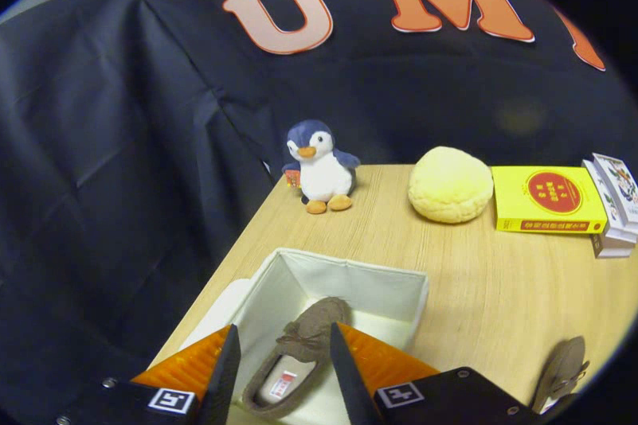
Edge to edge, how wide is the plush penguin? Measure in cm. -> roughly 15.4 cm
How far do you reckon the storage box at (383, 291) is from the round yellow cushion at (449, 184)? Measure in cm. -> roughly 25.1 cm
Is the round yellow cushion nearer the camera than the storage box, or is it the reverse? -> the storage box
